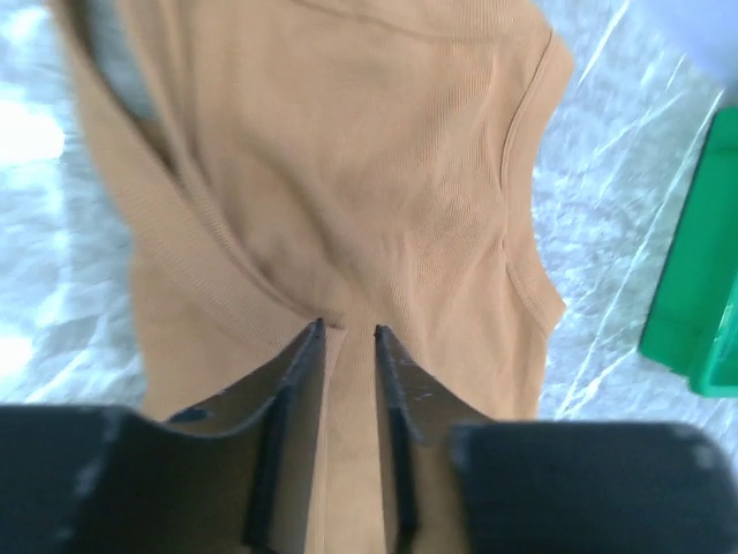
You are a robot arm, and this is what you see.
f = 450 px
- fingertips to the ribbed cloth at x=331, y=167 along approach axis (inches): 4
